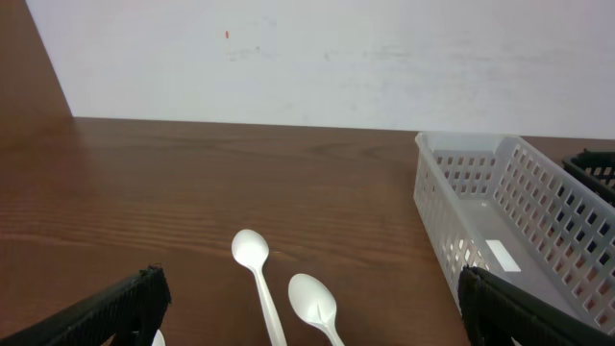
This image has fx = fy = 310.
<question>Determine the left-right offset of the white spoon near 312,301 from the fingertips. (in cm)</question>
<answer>Right by 0.3 centimeters.</answer>
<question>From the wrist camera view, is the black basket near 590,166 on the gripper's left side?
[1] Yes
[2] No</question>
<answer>[2] No</answer>
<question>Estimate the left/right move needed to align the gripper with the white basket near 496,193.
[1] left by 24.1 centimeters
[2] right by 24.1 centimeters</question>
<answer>[2] right by 24.1 centimeters</answer>
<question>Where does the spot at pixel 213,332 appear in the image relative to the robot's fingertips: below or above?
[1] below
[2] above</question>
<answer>[1] below</answer>
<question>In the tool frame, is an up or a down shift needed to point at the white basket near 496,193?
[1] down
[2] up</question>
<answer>[1] down</answer>
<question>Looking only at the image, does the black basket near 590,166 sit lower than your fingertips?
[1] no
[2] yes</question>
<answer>[1] no</answer>
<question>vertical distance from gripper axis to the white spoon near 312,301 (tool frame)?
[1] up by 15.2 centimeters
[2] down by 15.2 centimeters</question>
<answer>[2] down by 15.2 centimeters</answer>
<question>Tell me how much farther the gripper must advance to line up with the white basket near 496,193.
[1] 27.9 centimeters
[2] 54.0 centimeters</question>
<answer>[1] 27.9 centimeters</answer>
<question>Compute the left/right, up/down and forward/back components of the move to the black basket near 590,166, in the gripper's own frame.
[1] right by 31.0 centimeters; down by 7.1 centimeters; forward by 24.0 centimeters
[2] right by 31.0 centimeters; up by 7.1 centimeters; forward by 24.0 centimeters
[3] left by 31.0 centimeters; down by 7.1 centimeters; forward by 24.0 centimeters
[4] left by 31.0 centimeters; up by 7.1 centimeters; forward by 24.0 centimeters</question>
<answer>[1] right by 31.0 centimeters; down by 7.1 centimeters; forward by 24.0 centimeters</answer>
